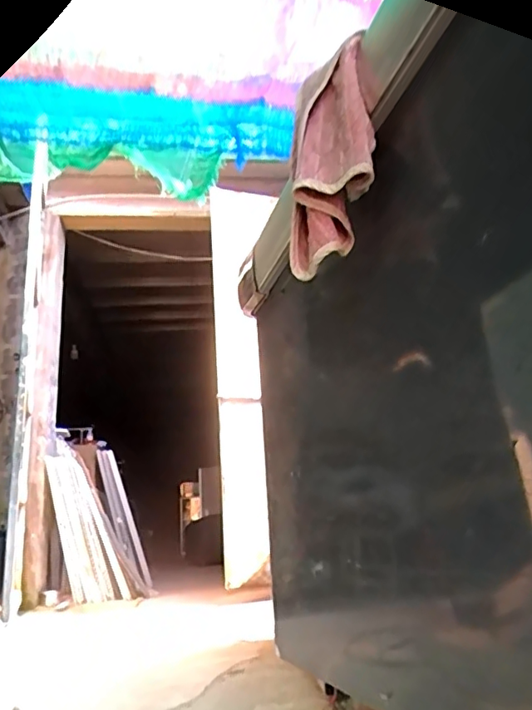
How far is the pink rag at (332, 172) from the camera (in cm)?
46.5
